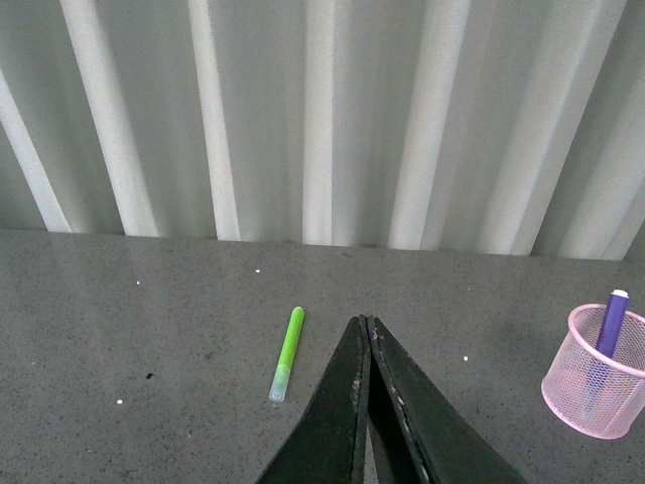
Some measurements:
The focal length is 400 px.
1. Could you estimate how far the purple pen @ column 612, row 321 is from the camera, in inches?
Roughly 15.5 in.
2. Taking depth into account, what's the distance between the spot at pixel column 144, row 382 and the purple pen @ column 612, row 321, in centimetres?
Roughly 48.0 cm.
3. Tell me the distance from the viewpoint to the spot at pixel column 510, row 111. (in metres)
Roughly 0.576 m.
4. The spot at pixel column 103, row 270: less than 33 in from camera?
Yes.
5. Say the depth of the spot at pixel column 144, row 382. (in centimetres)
Roughly 42.2 cm.
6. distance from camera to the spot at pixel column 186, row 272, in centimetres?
Roughly 59.7 cm.
